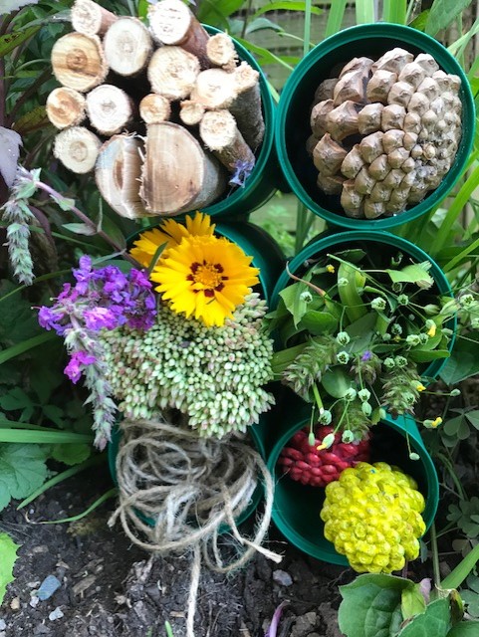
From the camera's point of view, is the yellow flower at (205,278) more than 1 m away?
No
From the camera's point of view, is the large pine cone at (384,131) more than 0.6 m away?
No
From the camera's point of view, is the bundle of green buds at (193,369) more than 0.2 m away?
Yes
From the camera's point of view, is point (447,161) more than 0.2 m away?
Yes
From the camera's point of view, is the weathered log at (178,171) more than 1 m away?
No
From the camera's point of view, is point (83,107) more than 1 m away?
No
